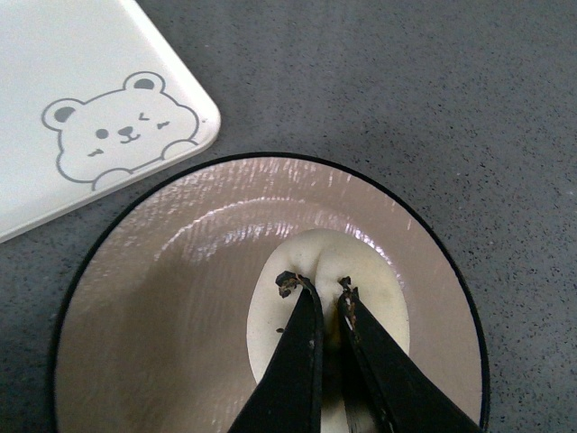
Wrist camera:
Q1. Estimate the distance between the camera and pixel (160, 155). In millimetres, please. Roughly is fine. Just the number.
A1. 284

Q2. For pixel (518, 87) and pixel (107, 419), how much farther from the camera is the first? In millimetres, please. Roughly is fine. Just the number.
A2. 211

Q3. Depth of the white bun near (369, 270) from the viewer? In millimetres, please. Roughly is fine. Just the number.
A3. 103

Q4. Quick one: depth of pixel (161, 345)? In millimetres, please. Roughly is fine. Just the number.
A4. 197

Q5. I want to know how far the white bun near (369, 270) is from pixel (39, 338). In millimetres, please. Roughly is fine. Just the number.
A5. 211

Q6. How far is pixel (238, 259) from me, looking through this camera? In millimetres, please. Roughly is fine. Just the number.
A6. 227

